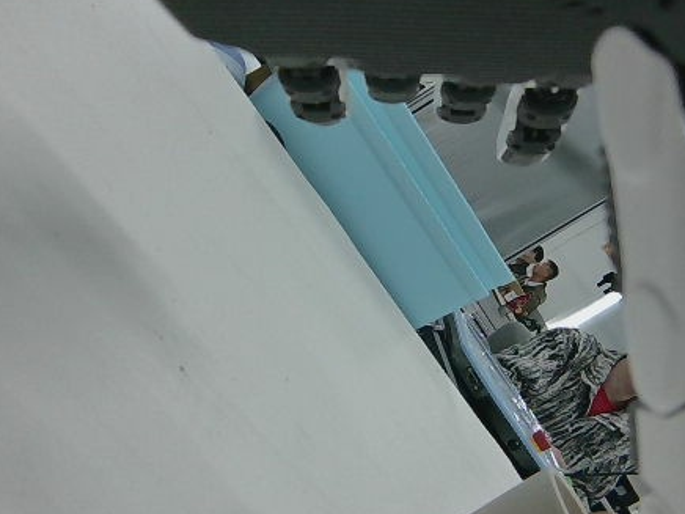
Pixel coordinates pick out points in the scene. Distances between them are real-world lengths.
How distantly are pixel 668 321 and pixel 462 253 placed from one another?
68.1 centimetres

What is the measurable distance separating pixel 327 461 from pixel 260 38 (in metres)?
0.310

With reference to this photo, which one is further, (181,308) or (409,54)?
(181,308)

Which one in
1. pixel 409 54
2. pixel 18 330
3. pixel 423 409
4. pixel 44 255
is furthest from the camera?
pixel 423 409

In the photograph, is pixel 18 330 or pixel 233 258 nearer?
pixel 18 330

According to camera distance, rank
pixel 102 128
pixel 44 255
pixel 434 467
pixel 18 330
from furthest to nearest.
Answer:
pixel 434 467
pixel 102 128
pixel 44 255
pixel 18 330

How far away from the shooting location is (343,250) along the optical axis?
0.678 meters

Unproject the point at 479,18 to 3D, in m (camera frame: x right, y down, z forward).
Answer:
(0.016, -0.027, 0.082)

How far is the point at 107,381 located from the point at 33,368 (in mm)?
32

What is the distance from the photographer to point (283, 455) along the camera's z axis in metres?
0.334

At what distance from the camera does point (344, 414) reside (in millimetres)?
437

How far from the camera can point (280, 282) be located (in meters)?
0.466

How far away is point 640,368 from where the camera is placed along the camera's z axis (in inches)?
3.47

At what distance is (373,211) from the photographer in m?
0.734

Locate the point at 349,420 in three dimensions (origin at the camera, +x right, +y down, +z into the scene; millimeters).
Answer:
(4, 98, 436)

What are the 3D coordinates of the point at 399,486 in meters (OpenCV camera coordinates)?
(0.036, 0.143, 0.452)

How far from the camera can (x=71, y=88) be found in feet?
1.149

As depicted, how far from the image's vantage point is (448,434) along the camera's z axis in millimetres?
646

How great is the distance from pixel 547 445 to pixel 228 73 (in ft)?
2.153

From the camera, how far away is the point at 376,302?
68.0 cm

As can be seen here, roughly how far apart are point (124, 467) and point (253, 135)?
1.371 feet

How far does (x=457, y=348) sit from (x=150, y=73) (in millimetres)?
640

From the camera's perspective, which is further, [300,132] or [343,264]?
[300,132]
